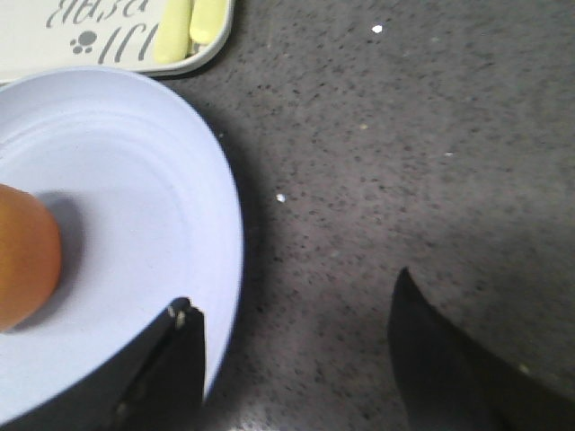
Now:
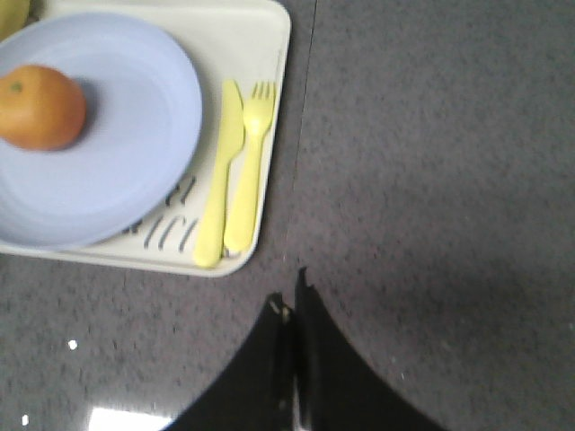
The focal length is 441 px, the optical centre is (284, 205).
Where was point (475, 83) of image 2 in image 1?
out of view
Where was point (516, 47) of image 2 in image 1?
out of view
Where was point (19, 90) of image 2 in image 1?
out of view
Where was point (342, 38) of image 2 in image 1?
out of view
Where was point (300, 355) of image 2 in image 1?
on the gripper
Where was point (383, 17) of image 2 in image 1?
out of view
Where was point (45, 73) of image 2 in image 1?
out of view
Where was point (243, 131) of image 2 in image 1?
out of view
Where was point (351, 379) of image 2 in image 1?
on the gripper
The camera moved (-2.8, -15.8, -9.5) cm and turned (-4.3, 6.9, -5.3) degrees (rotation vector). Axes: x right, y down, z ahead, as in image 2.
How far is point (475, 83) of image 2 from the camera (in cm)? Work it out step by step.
Same point in image 1: out of view, so can't triangulate
Depth ≈ 37.4 cm
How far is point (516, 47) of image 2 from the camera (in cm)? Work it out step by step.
Same point in image 1: out of view, so can't triangulate
Depth ≈ 38.1 cm
